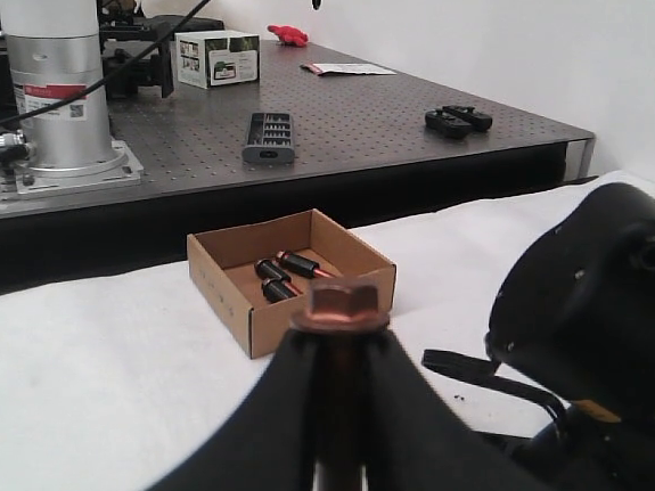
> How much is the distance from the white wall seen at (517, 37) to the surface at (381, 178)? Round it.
49 cm
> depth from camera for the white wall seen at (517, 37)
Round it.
101 cm
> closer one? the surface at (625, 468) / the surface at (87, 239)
the surface at (625, 468)
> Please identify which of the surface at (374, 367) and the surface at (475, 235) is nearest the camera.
the surface at (374, 367)
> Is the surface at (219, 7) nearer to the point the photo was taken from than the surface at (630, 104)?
no
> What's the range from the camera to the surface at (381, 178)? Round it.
74 cm
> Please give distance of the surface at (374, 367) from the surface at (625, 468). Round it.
16 cm
